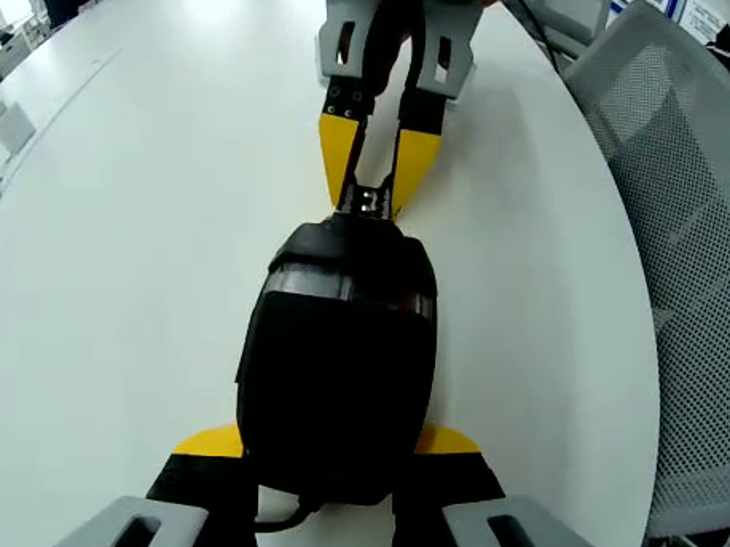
Question: Let me know the depth of the spot at [573, 216]. In cm, please.
Answer: 20.0 cm

Question: Please compute the straight-line distance between the black tape measure near [338, 362] and the spot at [442, 300]. In cm, please.
Answer: 11.4 cm

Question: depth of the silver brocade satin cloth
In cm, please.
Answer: I can't spot any silver brocade satin cloth.

